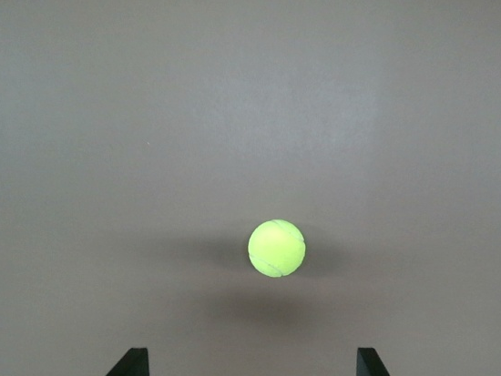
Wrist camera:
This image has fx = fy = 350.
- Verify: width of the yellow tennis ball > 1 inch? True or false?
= True
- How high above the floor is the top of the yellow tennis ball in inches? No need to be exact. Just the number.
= 2
